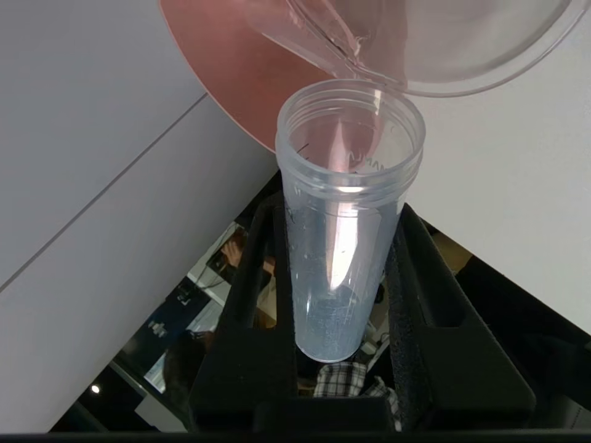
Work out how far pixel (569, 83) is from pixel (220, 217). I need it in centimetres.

58.9 cm.

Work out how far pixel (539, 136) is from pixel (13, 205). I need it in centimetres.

37.2 cm.

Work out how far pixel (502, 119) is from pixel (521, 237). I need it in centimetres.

11.6 cm.

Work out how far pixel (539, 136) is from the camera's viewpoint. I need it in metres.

0.224 m.

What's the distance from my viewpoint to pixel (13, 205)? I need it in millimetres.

310 mm.

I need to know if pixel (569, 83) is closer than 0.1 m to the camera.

No.

